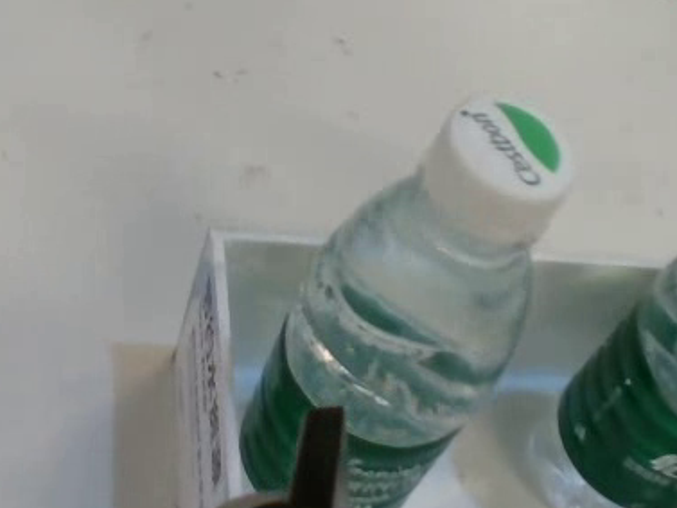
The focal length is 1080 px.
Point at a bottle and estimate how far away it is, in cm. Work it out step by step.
Location: (404, 324)
Edge pixels: (317, 260), (508, 356)
Span in pixels = √((508 − 317)² + (356 − 260)²) = 214 px
Physical span ≈ 5.5 cm
Depth = focal length × physical span / span in pixels = 1080 × 5.5 / 214 = 27.8 cm
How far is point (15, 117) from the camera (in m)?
0.451
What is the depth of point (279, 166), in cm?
47.7
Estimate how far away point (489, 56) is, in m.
0.564
